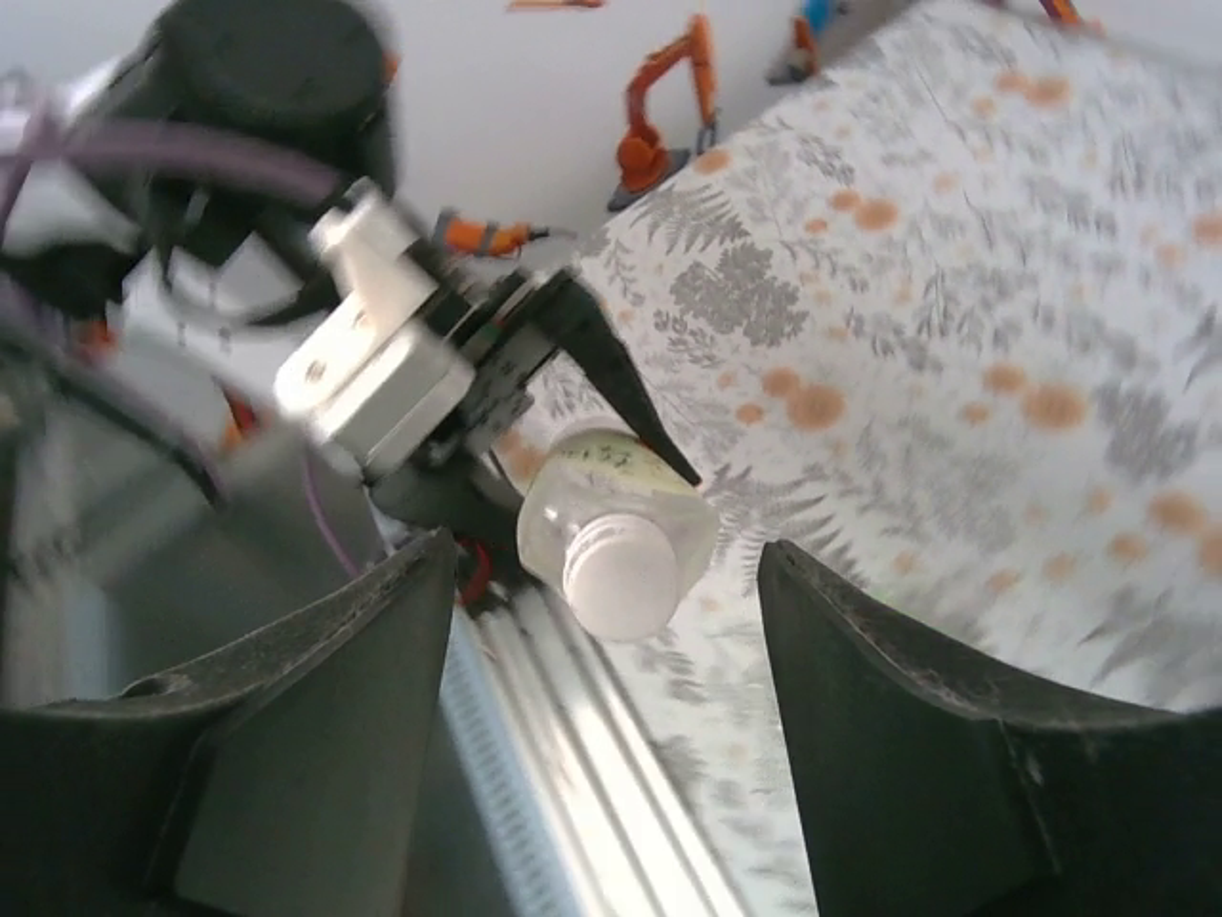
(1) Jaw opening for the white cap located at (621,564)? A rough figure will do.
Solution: 3 cm or so.
